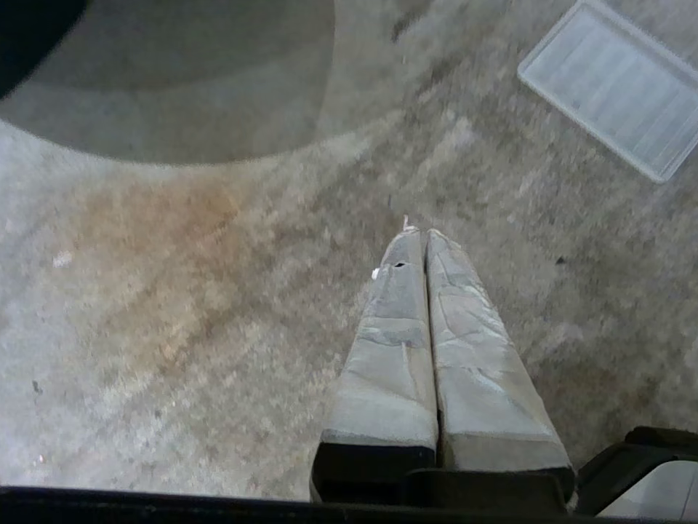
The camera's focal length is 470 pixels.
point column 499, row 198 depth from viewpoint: 65.7 centimetres
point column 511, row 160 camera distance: 66.8 centimetres
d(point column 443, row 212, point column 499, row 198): 8.5 centimetres
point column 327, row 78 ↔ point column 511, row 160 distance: 30.0 centimetres
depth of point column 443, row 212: 65.7 centimetres
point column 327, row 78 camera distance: 71.2 centimetres
